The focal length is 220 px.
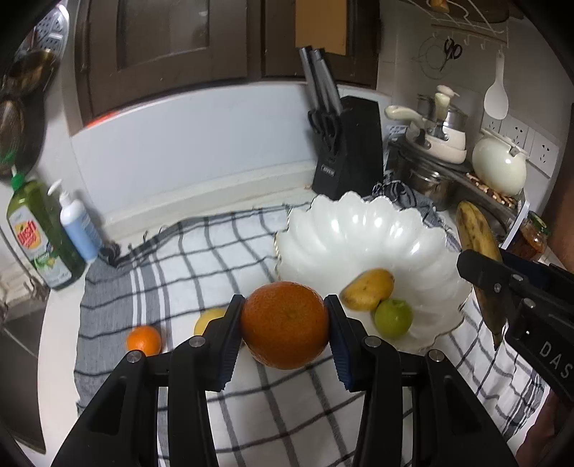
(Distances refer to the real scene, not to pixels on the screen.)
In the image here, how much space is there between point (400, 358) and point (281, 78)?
54.3 cm

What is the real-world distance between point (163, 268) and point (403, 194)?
524 millimetres

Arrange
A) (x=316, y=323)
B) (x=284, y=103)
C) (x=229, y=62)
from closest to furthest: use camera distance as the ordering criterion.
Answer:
(x=316, y=323)
(x=229, y=62)
(x=284, y=103)

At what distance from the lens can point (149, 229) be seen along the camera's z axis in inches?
16.11

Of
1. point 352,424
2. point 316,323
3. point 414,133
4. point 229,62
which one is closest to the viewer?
point 316,323

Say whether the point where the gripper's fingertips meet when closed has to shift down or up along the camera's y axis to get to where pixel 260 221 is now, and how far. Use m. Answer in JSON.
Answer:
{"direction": "up", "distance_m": 0.079}

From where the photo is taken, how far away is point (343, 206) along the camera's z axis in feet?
1.22

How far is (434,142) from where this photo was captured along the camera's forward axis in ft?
1.26

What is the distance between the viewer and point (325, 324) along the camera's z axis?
98 mm

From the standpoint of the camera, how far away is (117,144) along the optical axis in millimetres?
291

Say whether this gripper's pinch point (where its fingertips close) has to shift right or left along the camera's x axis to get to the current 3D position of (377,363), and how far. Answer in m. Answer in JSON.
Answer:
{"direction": "right", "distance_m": 0.033}

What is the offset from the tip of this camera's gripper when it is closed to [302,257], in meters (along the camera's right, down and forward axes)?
(0.027, -0.015, 0.194)

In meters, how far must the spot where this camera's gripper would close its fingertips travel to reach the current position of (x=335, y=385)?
0.16

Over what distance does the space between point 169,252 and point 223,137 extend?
24.4cm

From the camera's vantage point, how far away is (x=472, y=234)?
0.10m

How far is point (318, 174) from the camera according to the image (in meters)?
0.48

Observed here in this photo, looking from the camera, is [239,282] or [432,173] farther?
[432,173]

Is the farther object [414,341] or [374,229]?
[374,229]

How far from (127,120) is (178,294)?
1.058ft

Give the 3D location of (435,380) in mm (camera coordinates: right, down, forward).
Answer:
(51, 46, 50)

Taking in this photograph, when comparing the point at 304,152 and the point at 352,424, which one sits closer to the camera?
the point at 352,424

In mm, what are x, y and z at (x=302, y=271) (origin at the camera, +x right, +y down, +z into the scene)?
(26, 39, 309)

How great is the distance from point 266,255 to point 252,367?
18.3 cm

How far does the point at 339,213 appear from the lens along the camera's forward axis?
1.217ft

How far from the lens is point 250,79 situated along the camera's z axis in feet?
1.25

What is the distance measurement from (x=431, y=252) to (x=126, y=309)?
498 mm

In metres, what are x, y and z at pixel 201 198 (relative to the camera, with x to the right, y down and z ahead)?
(-0.174, -0.096, 0.434)
